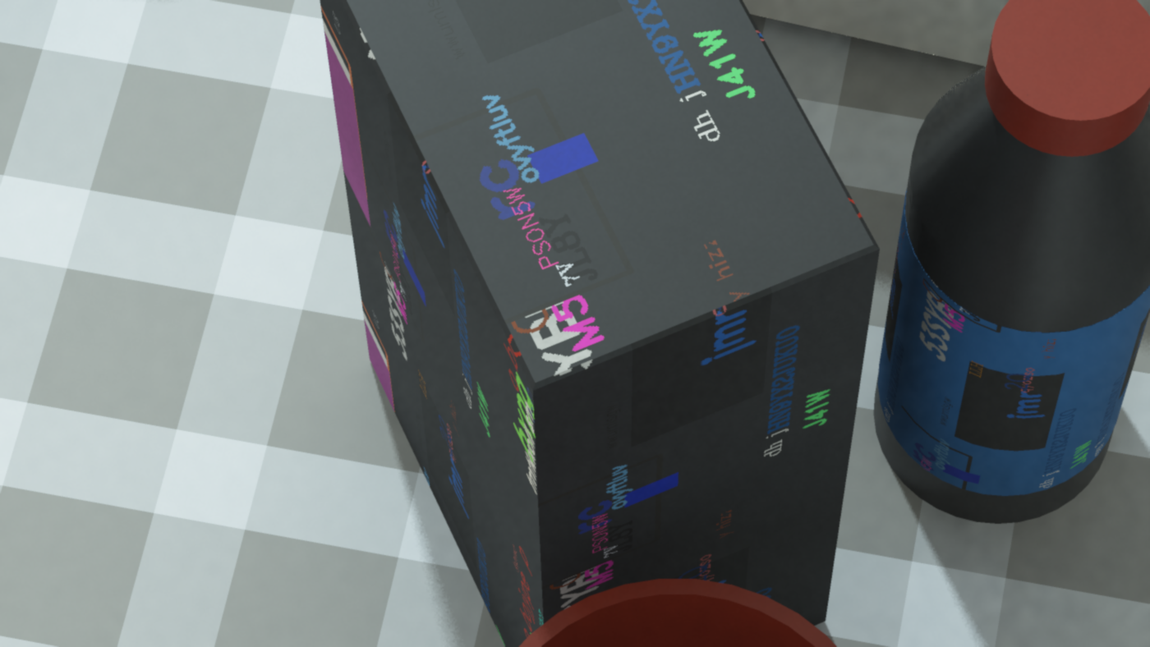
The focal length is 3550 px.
The bottle at pixel (1022, 266) appears at a camera distance of 658mm.
The spot at pixel (1019, 498) appears at a camera distance of 746mm.
The spot at pixel (701, 260) appears at a camera distance of 595mm.
The spot at pixel (335, 139) appears at a camera distance of 801mm.
The spot at pixel (551, 92) appears at a camera distance of 610mm.
The spot at pixel (761, 507) appears at a camera distance of 675mm.
The spot at pixel (588, 240) appears at a camera distance of 597mm.
The estimated depth of the spot at pixel (731, 255) from the camera is 596mm.
